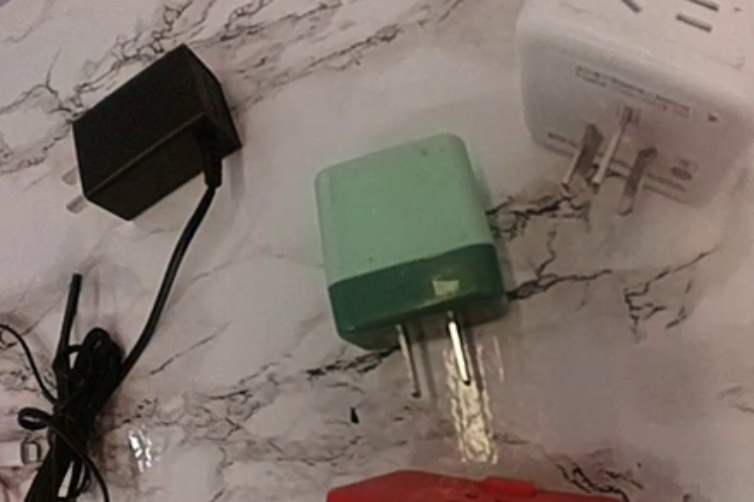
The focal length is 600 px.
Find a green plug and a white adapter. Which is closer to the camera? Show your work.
Green plug: pixel (411, 244), depth ≈ 13.6 cm
White adapter: pixel (653, 37), depth ≈ 10.5 cm
Compare the depths: 10.5 < 13.6
Closer: white adapter
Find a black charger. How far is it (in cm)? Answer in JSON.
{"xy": [152, 130], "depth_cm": 15.7}
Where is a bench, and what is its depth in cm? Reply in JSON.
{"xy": [747, 313], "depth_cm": 14.8}
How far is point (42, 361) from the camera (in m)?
0.180
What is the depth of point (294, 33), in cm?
18.5
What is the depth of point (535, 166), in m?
0.164
